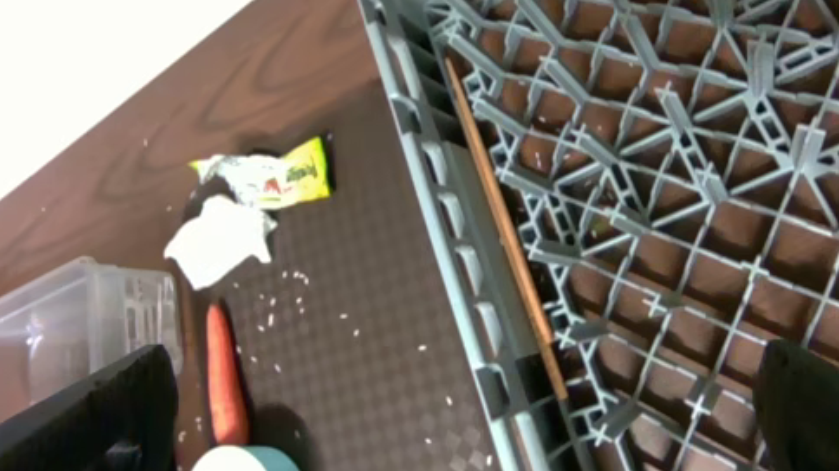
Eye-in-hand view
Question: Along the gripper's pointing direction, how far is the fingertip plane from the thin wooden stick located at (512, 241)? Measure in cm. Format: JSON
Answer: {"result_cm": 28.4}

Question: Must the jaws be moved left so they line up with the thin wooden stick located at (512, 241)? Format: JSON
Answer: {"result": false}

